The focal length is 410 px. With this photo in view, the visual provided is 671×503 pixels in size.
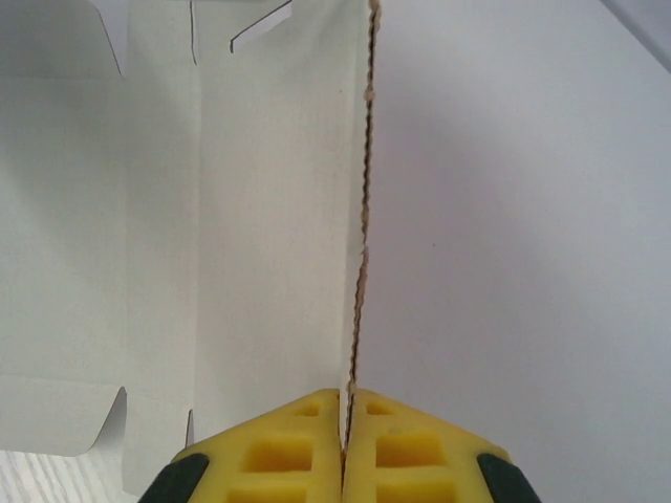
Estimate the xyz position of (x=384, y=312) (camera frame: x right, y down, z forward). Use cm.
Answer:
(2.9, 3.9, 25.7)

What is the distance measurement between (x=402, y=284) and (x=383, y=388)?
66mm

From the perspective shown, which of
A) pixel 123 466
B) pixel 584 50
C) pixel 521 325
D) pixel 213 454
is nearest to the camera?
pixel 213 454

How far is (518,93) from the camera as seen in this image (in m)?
0.34

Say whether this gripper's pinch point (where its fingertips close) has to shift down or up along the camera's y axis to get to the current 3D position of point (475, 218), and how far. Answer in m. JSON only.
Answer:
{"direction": "up", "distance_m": 0.059}

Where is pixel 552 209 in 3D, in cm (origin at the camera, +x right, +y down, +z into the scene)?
(16.1, -3.1, 30.6)

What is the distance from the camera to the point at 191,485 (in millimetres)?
56

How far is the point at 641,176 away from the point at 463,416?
0.824 feet

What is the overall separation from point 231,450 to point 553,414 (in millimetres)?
249

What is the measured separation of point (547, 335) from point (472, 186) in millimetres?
116

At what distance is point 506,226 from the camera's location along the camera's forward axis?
29.4 cm

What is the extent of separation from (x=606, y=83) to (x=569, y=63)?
37 mm

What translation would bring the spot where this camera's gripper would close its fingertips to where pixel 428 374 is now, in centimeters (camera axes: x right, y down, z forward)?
(5.4, 3.9, 15.4)

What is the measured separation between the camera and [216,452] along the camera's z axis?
0.212 feet

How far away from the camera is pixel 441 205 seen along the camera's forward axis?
0.29m

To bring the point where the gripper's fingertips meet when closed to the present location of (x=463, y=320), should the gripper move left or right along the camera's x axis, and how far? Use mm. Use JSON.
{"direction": "right", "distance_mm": 81}

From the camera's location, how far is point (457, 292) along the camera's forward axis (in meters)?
0.27

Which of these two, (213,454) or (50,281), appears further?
(50,281)

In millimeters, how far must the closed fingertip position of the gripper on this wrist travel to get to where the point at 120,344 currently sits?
165

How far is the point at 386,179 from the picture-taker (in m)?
0.29

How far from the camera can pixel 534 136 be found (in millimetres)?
328

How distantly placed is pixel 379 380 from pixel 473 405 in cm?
6.0

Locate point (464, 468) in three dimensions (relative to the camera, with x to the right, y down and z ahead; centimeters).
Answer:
(1.9, 3.2, 6.0)

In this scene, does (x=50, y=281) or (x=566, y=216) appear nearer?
(x=50, y=281)

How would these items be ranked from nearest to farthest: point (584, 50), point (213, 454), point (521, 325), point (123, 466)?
point (213, 454) → point (123, 466) → point (521, 325) → point (584, 50)

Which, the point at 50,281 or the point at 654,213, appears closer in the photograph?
the point at 50,281

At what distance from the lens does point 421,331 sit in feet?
0.84
